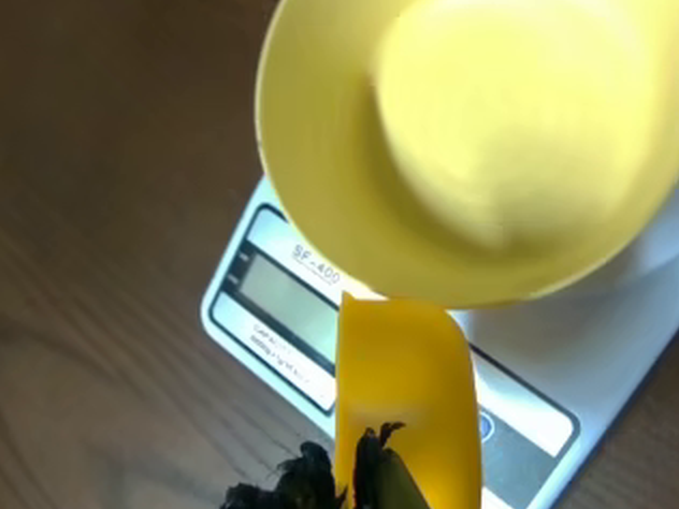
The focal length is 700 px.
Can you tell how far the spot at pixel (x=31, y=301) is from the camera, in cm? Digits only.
34.8
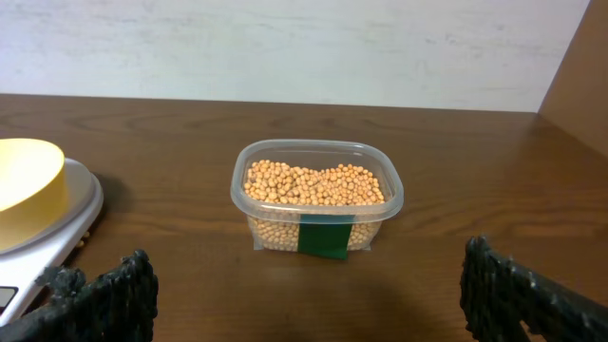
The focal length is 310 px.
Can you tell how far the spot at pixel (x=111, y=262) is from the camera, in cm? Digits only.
28.6
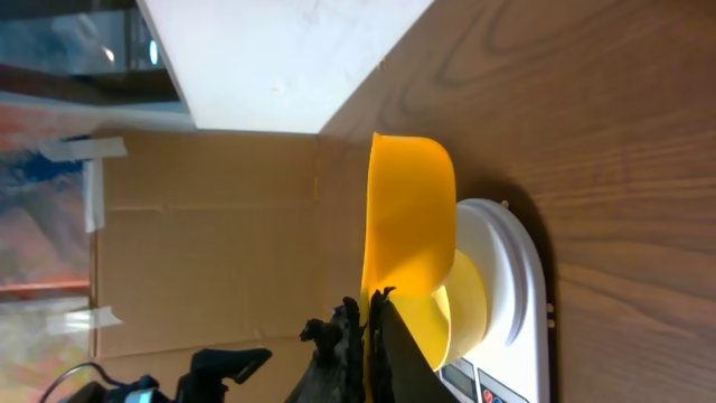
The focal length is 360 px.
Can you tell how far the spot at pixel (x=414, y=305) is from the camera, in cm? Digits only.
38.0
